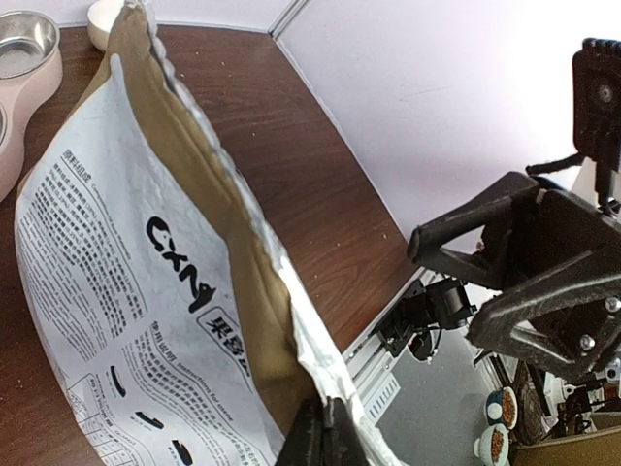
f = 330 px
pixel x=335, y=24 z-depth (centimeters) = 69.3
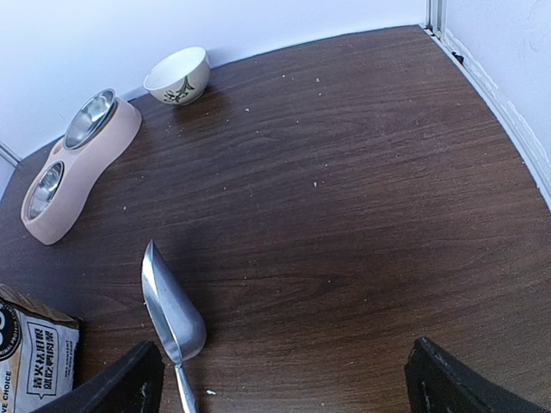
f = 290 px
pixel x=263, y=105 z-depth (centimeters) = 40.1
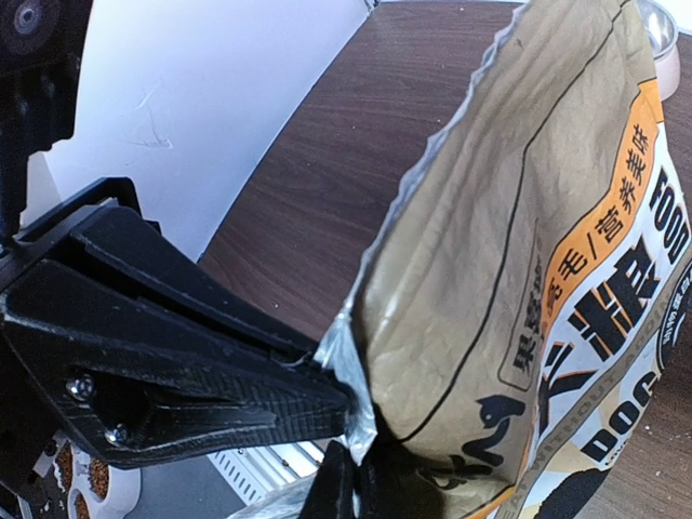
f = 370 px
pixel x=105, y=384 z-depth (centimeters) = 7.3
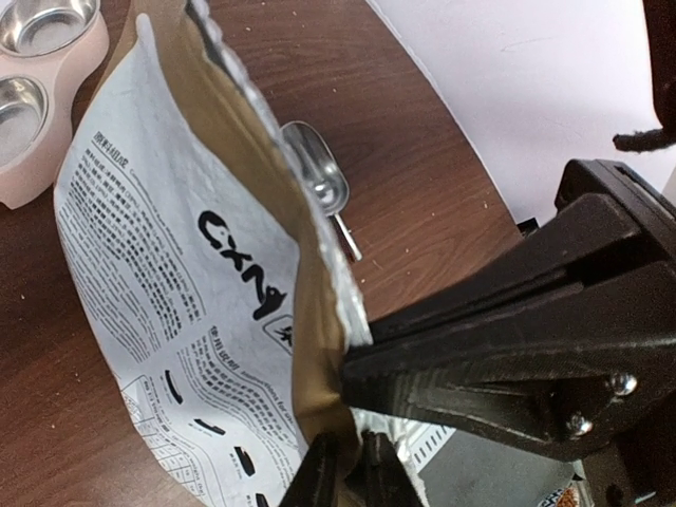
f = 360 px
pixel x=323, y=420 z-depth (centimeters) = 8.6
